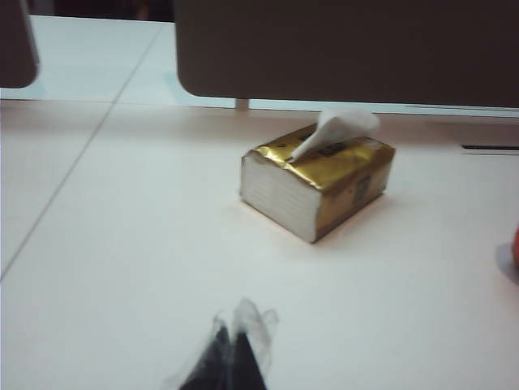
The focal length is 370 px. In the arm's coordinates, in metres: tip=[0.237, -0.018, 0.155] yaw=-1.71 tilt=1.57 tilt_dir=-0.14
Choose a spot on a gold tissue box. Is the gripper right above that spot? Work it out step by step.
Gold tissue box: at (309, 194)
Going straight down, the gripper lands: below the picture
Offset right in the picture ≈ 0.047 m
Offset up in the picture ≈ 0.215 m
Picture right, in the arm's axes = (cos(yaw), sin(yaw)) = (cos(-1.71), sin(-1.71)) = (-0.139, -0.990)
Picture up, in the arm's axes = (-sin(yaw), cos(yaw)) = (0.990, -0.139)
Move = offset right × picture right + offset up × picture up = 0.047 × (-0.139, -0.990) + 0.215 × (0.990, -0.139) = (0.206, -0.076) m
Target = tip + move = (0.237, -0.018) + (0.206, -0.076) = (0.443, -0.094) m
Distance to move = √(0.206² + (-0.076)²) = 0.220 m
Lined up (within 0.02 m)? 0.220 ≥ 0.02, so no
